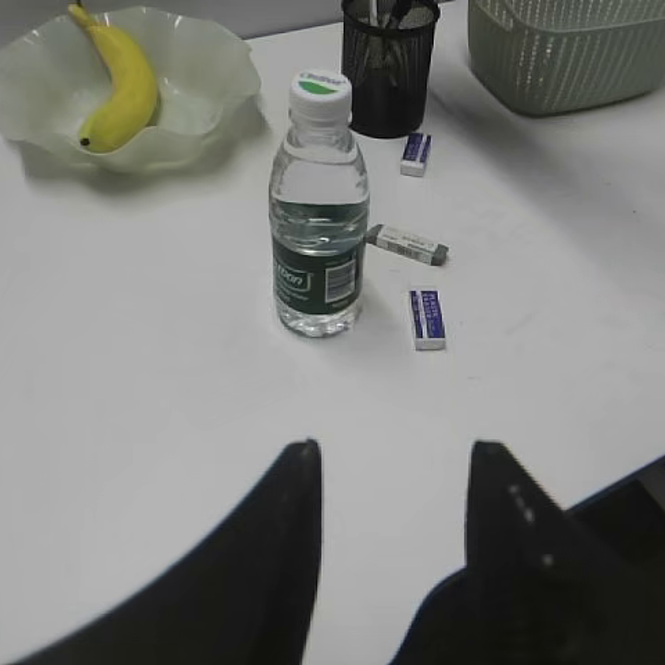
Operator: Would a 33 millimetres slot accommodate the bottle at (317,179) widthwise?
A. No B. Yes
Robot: A
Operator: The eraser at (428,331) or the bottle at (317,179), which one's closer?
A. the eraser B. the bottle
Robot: B
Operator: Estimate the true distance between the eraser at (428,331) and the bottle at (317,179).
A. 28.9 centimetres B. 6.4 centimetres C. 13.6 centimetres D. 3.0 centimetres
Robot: C
